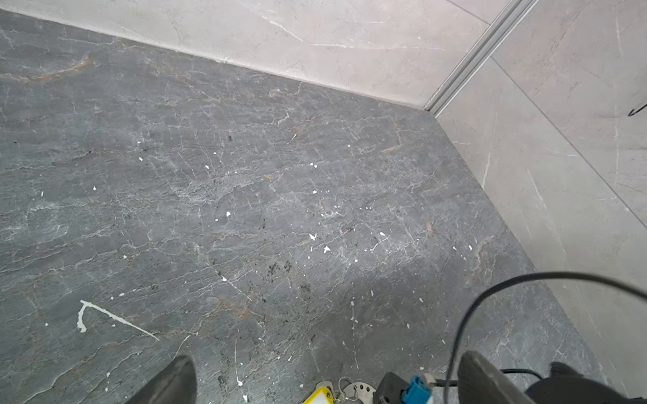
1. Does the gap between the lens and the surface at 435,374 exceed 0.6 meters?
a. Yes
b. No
b. No
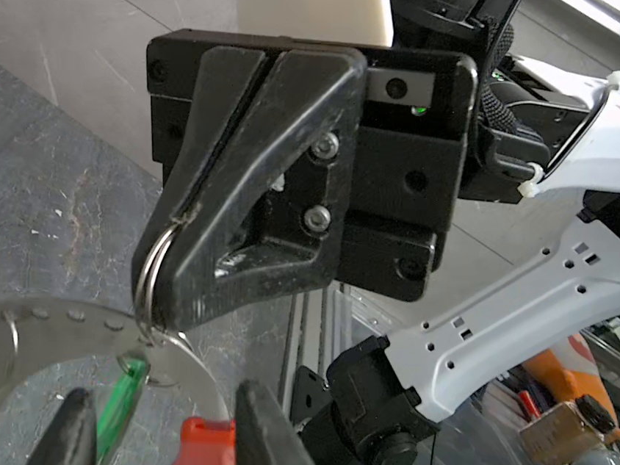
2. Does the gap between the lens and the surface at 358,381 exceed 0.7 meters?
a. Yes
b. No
b. No
